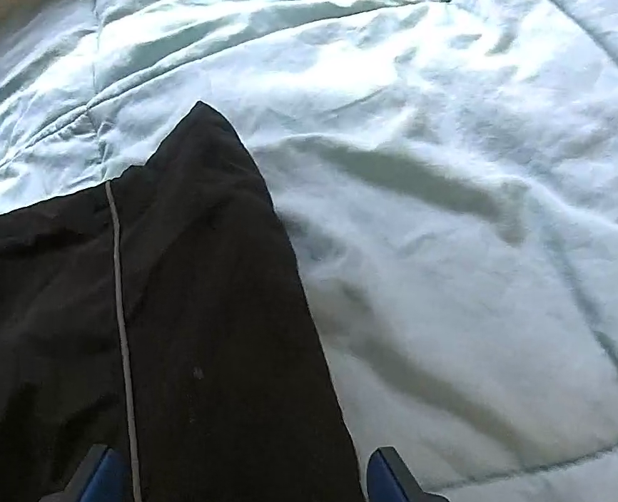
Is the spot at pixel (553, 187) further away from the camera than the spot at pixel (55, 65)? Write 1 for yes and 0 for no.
0
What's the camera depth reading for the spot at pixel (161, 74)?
about 13.1 in
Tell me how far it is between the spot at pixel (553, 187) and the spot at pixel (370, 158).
about 4.0 in
